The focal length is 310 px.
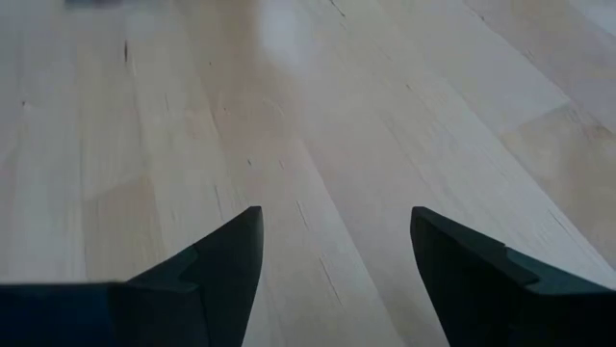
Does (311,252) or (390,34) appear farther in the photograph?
(390,34)

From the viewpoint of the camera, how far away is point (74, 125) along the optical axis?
22.3 cm

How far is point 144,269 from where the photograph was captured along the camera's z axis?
0.165m

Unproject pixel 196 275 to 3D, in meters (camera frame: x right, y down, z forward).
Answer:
(-0.022, 0.020, 0.061)

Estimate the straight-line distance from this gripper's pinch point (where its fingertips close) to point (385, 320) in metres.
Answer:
0.058

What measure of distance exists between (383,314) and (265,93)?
0.146 meters

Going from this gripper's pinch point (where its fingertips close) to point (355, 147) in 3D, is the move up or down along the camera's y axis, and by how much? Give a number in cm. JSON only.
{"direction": "up", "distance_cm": 3.2}

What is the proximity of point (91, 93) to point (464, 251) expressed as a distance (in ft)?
0.882

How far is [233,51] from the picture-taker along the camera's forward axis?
22.9 cm

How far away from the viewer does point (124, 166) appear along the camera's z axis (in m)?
0.198

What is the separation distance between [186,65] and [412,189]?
7.22 inches

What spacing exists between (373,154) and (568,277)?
11.4cm

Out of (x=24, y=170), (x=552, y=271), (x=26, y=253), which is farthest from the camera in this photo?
(x=24, y=170)

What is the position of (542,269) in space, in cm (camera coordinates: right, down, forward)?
(5.0, 2.1, 6.6)

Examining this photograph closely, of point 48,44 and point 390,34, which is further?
point 48,44

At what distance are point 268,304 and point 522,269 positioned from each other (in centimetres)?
11.1

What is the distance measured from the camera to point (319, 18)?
23.0 centimetres

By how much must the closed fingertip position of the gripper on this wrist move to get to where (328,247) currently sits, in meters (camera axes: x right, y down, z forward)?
(0.000, 0.018, 0.045)

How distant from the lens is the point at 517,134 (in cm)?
16.3

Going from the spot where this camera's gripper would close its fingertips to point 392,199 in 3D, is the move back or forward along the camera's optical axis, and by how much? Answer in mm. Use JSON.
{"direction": "forward", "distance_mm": 50}

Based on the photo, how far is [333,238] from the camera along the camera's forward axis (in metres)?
0.155

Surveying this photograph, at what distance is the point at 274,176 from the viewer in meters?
0.176

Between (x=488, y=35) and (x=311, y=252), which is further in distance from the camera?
(x=488, y=35)

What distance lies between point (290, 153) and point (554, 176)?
0.134 m

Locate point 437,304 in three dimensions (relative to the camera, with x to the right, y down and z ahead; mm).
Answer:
(37, 38, 89)

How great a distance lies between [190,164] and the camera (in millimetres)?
190

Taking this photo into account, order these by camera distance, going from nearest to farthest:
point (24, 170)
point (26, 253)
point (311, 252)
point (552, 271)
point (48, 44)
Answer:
point (552, 271)
point (311, 252)
point (26, 253)
point (24, 170)
point (48, 44)
